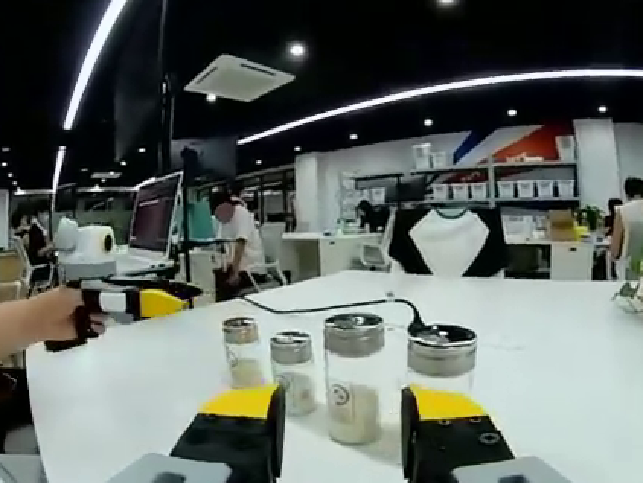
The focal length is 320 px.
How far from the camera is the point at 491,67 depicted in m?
3.20

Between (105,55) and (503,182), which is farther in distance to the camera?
(503,182)

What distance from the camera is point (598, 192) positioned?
3343mm

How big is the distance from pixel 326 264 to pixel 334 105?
2.33m

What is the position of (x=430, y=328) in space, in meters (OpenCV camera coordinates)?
(0.087, 0.070, 0.241)

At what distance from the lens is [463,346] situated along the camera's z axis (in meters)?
0.20

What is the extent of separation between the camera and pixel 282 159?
5.98 meters

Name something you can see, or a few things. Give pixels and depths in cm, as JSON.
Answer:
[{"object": "wider-lidded bottle", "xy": [441, 354], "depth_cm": 20.1}]

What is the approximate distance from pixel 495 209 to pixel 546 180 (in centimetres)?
391.1

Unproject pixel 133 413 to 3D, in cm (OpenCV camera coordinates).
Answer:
(-22.7, 20.2, 29.4)

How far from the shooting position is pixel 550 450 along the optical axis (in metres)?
0.19

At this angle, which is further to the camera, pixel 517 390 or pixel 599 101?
pixel 599 101

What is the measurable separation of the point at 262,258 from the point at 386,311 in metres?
2.11

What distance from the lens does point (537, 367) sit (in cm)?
34.7

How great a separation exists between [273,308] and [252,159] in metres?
5.42

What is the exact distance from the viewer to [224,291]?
7.757ft

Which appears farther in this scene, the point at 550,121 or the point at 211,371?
the point at 550,121

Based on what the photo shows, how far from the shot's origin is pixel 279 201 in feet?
19.27
